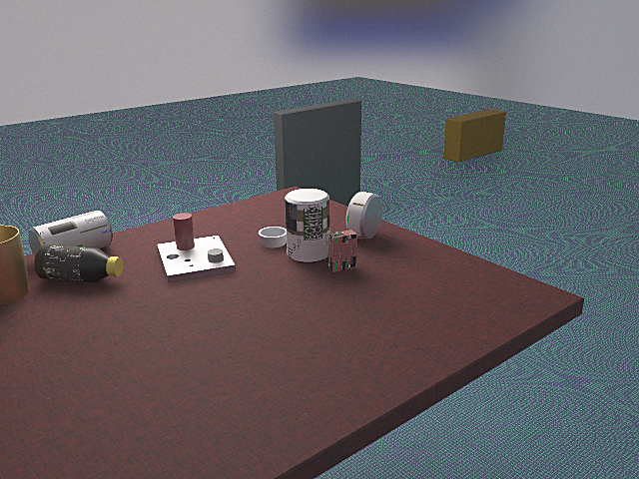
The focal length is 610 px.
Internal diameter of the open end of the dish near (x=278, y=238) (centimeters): 4.5
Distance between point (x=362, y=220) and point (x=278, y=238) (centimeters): 15.2
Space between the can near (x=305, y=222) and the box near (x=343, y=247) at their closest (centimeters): 2.4
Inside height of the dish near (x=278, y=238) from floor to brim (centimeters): 1.7
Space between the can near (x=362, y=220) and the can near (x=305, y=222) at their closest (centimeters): 4.6
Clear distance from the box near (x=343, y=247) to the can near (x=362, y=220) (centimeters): 7.0
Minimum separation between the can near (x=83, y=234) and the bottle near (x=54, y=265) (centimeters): 0.7
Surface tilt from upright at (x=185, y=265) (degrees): 88
